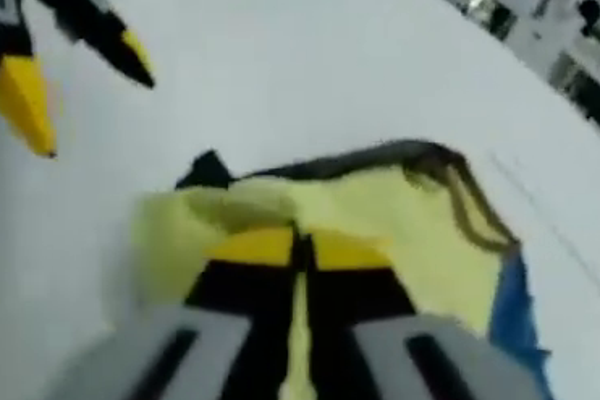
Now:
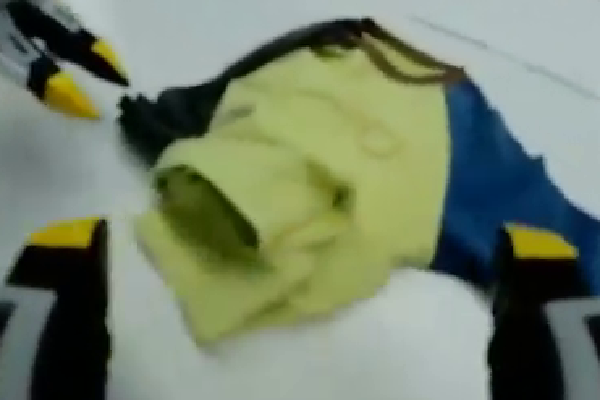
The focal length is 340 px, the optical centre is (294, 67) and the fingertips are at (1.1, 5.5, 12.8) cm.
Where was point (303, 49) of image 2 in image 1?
[396, 166]
